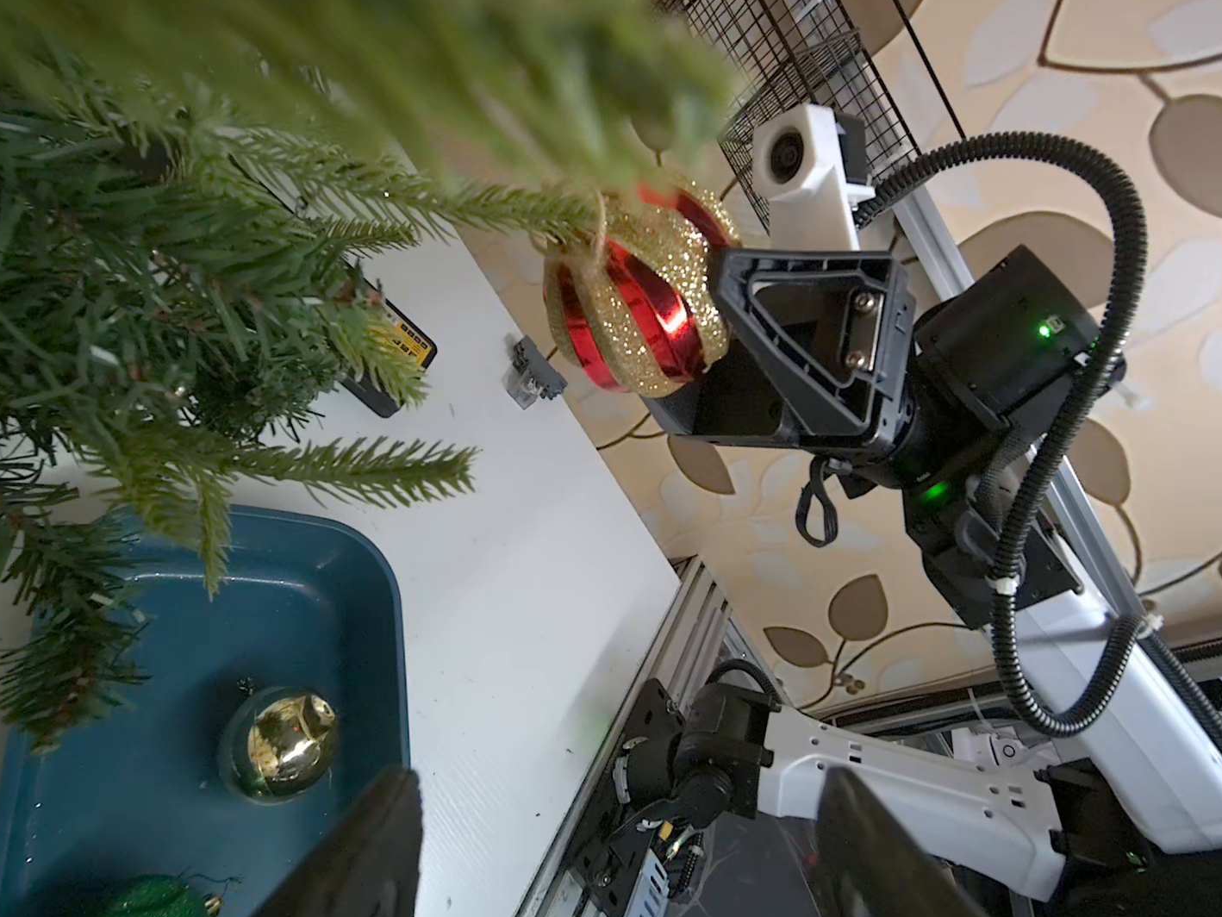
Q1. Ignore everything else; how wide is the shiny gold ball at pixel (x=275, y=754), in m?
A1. 0.056 metres.

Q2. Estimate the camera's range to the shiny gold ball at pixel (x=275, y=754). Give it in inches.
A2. 11.9 inches.

